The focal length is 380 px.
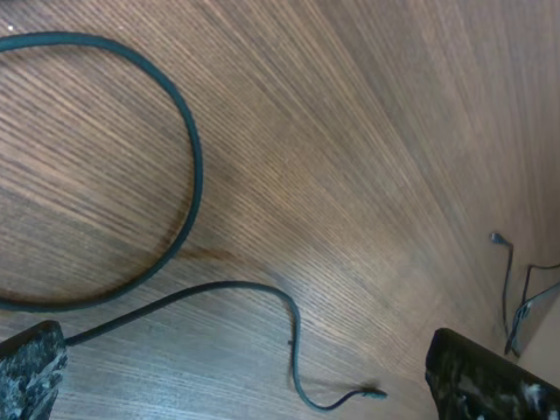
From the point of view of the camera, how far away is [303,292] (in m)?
0.270

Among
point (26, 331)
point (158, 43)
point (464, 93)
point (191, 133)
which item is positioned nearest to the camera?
point (26, 331)

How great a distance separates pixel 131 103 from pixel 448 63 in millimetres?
235

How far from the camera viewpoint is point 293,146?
219 mm

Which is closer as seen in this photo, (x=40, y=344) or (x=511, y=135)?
(x=40, y=344)

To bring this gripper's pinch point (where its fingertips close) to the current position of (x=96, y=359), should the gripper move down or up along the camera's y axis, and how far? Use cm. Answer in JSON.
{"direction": "down", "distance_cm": 4.2}

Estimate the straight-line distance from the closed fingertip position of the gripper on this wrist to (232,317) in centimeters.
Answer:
14.5

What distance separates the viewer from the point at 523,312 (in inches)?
25.48

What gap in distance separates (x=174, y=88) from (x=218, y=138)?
3.4cm

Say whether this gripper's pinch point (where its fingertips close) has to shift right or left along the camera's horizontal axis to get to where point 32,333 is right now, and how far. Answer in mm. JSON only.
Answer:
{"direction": "left", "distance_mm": 46}

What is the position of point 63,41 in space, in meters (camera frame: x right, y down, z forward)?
(-0.077, -0.060, 0.129)

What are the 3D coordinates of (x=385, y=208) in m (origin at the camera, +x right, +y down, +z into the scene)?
(0.080, -0.001, 0.298)

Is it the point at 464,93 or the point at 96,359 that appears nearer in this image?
the point at 96,359

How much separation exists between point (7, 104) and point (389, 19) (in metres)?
0.209

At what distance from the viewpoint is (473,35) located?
0.958ft

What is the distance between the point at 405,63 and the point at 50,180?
0.223 meters

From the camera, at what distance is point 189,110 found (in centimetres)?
17.2

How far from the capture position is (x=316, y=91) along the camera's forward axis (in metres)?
0.216

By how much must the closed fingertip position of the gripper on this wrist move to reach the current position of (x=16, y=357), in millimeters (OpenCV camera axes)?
(-45, -4, -23)

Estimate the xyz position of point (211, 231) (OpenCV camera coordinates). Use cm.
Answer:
(-3.7, 1.2, 20.3)

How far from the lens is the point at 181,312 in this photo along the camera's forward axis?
8.18 inches

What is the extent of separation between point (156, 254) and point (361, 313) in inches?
8.03

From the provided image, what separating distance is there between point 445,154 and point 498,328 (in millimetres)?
399

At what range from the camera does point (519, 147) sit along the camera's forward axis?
0.412m

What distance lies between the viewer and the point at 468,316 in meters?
0.493

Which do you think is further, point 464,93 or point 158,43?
point 464,93

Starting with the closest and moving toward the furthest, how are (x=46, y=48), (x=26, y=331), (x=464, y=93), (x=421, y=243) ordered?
(x=26, y=331), (x=46, y=48), (x=464, y=93), (x=421, y=243)
